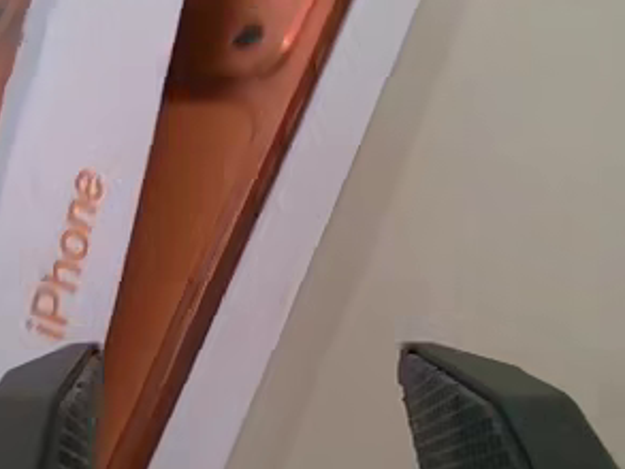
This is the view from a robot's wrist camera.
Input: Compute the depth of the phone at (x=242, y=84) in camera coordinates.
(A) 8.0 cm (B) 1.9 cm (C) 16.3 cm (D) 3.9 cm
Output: C
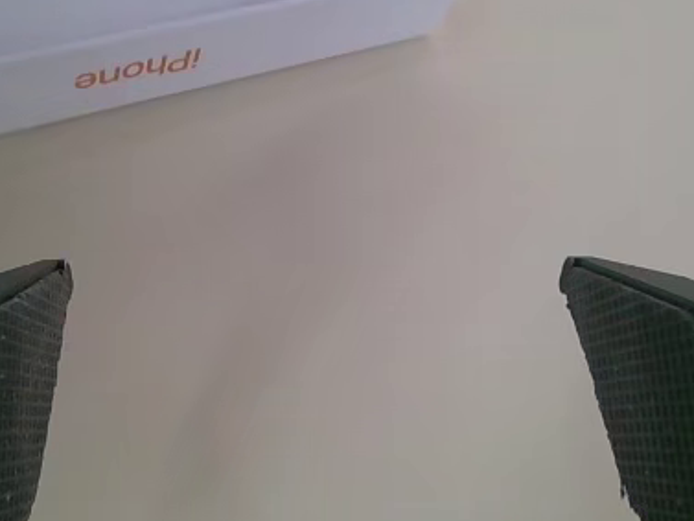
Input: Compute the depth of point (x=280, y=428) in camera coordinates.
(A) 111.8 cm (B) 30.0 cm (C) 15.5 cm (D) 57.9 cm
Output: C
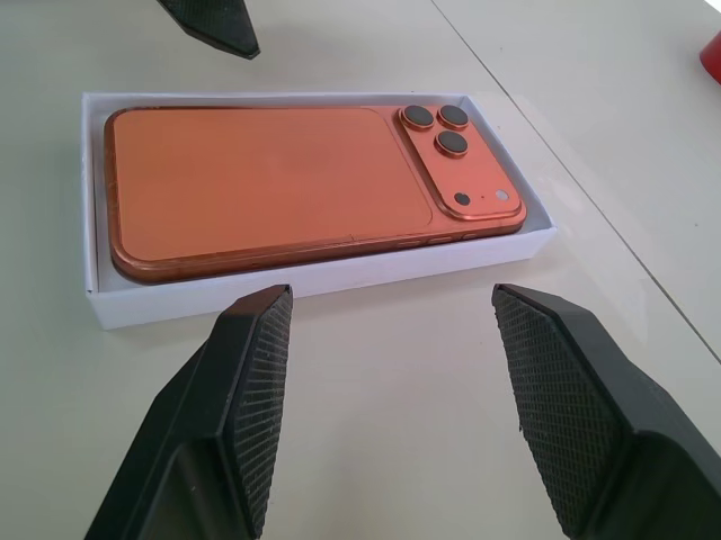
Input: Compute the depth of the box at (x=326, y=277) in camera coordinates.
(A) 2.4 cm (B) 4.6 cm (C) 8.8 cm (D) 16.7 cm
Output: D
